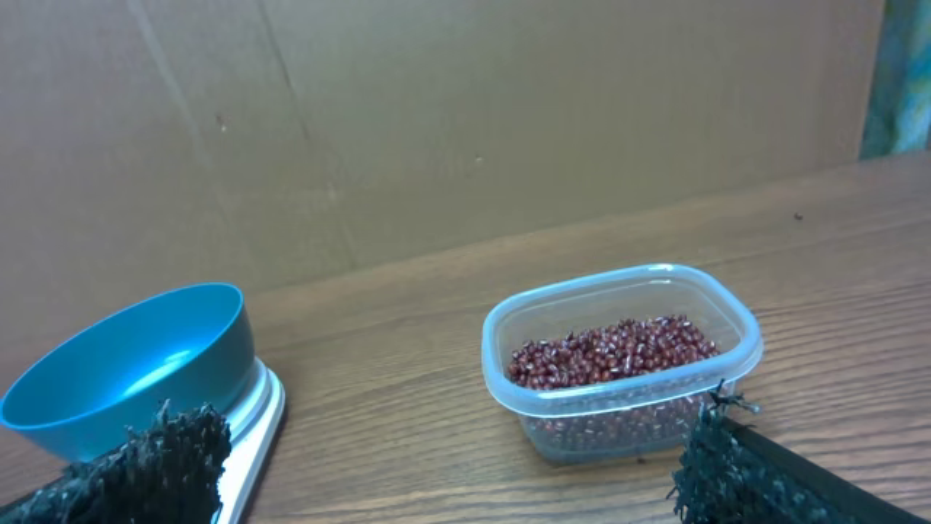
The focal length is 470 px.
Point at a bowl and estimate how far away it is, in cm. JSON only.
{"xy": [621, 417], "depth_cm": 26.1}
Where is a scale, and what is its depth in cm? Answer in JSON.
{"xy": [253, 415], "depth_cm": 36.3}
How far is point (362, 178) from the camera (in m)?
0.596
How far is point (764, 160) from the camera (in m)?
0.587
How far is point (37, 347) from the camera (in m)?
0.666
